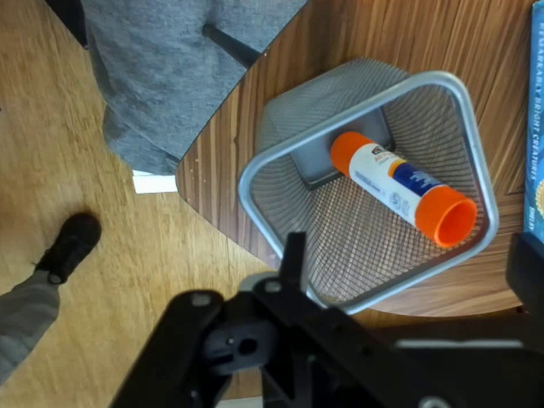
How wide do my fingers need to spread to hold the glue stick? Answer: Approx. 2.6 centimetres.
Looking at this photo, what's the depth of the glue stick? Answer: Approx. 22.9 centimetres.
